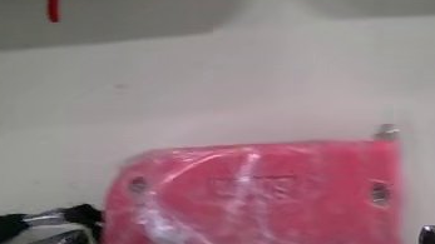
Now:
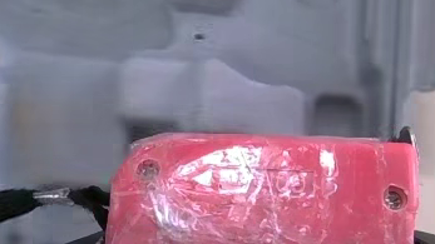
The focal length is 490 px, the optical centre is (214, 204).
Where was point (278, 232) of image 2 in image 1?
moved
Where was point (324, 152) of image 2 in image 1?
moved
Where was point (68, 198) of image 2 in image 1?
moved
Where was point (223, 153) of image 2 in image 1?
moved
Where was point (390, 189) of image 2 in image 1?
moved
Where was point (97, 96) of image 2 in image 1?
out of view
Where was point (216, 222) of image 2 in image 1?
moved
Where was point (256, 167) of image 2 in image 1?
moved
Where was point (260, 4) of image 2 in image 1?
out of view
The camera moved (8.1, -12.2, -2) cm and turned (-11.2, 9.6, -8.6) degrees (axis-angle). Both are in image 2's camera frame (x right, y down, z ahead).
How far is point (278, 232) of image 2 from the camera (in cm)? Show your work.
Same point in image 1: it moved, so can't triangulate
Estimated depth ≈ 8.5 cm
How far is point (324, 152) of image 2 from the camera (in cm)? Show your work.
Same point in image 1: it moved, so can't triangulate
Estimated depth ≈ 8.9 cm
